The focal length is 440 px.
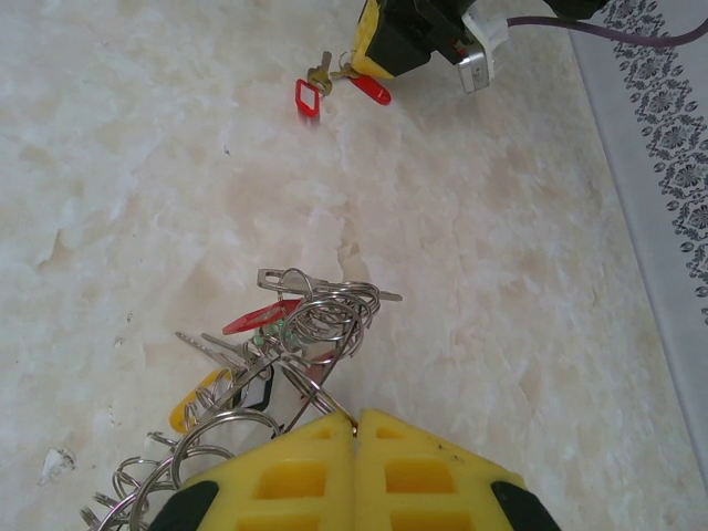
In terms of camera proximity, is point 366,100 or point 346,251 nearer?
point 346,251

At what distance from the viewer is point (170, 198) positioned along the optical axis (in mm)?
284

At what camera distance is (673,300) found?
55.1 centimetres

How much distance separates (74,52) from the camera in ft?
0.933

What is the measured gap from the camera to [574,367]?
0.428 metres

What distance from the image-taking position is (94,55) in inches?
11.43

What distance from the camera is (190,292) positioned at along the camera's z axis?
27.1cm

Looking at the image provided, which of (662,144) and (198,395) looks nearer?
(198,395)

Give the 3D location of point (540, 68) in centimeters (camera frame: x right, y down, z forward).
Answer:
(26.2, -28.5, 60.8)

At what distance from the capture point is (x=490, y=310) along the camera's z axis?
0.396m

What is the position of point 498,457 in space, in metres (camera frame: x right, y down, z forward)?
(0.115, 0.150, 0.346)

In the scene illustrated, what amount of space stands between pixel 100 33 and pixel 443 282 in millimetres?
318

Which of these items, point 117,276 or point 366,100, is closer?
point 117,276

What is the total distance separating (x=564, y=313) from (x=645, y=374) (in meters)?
0.137

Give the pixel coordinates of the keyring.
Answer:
(321, 315)

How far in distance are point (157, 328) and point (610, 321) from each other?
0.464 m

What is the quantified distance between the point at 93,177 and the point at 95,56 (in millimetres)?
92

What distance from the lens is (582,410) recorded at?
413mm
